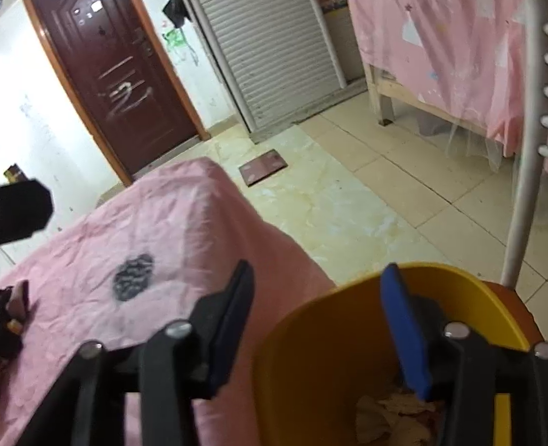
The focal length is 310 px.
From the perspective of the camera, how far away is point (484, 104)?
852 mm

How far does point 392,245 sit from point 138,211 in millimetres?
962

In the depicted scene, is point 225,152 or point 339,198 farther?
point 225,152

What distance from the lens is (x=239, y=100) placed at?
1919mm

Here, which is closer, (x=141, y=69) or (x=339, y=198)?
(x=339, y=198)

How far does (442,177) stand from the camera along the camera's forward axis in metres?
1.20

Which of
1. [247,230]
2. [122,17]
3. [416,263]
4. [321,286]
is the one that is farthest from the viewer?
[122,17]

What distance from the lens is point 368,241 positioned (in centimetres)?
114.6

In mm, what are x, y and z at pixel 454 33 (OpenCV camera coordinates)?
(644, -691, 844)

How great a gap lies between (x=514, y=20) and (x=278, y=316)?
99.4 centimetres

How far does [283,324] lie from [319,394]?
4.59 inches

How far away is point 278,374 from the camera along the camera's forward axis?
0.874 ft

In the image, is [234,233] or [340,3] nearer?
[234,233]

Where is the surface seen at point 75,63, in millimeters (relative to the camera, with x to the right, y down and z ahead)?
(-1702, -1242, 1958)

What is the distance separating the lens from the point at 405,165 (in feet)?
4.44

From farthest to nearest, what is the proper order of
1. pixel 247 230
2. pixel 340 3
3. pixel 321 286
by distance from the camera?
pixel 340 3
pixel 321 286
pixel 247 230

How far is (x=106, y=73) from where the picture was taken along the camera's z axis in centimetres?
211.2

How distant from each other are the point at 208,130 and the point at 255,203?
128.1 centimetres

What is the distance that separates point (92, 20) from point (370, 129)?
2362 millimetres

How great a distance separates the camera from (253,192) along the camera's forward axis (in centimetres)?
170.4

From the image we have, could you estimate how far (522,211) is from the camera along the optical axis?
31.1 centimetres

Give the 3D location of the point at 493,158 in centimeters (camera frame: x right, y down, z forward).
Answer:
(79.1, -22.4, 91.3)

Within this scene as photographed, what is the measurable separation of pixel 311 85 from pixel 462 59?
125.1 cm
